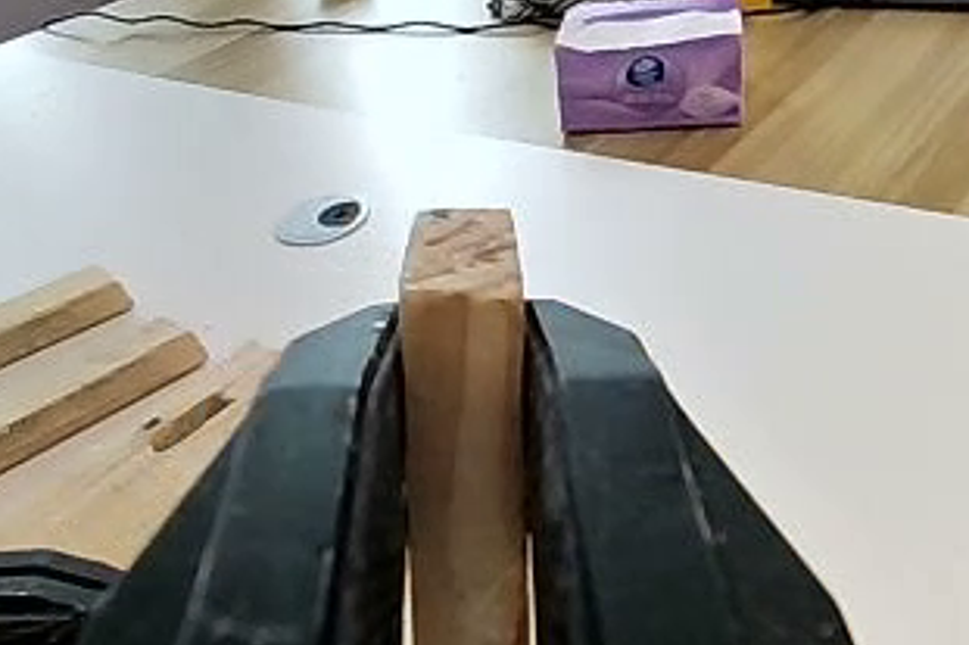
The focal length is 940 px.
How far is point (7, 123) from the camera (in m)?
0.851
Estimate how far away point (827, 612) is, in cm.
6.2
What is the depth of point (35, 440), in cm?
43.0
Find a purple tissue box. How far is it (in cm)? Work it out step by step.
Pixel: (640, 66)
Opposite edges: (559, 68), (743, 60)
Span in the image = sqrt((743 - 559)^2 + (68 - 60)^2) = 184 px
True span: about 11.6 cm
Depth = focal length * true span / span in the image = 940 * 11.6 / 184 = 59.3 cm
